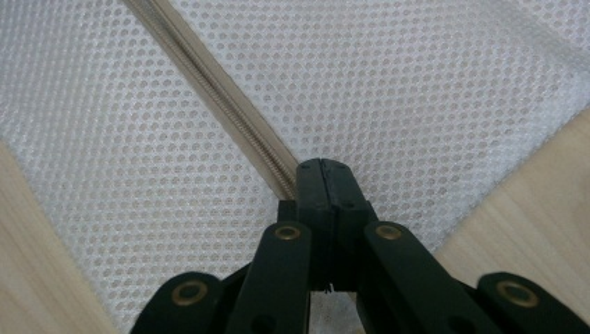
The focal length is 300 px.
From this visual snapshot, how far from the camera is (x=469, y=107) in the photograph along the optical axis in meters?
0.12

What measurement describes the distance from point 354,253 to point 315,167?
29 mm

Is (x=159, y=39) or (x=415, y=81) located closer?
(x=415, y=81)

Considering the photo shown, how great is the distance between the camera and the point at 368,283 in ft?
0.22

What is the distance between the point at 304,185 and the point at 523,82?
104 mm

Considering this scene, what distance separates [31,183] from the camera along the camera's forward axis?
0.389ft

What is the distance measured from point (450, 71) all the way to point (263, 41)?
0.08 meters

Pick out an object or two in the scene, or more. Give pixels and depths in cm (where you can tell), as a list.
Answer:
- mesh bag (418, 98)
- zipper (223, 98): 12.2 cm

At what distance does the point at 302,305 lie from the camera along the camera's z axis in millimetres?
49

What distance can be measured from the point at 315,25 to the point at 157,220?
101 millimetres

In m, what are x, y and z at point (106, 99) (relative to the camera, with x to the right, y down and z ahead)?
(-0.077, -0.028, 0.124)

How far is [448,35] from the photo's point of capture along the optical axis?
125mm

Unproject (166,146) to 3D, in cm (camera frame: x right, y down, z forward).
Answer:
(-5.0, -0.8, 11.9)

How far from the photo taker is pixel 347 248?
2.93 inches

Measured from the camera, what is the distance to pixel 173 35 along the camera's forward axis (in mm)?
128

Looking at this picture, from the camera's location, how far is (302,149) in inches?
3.99
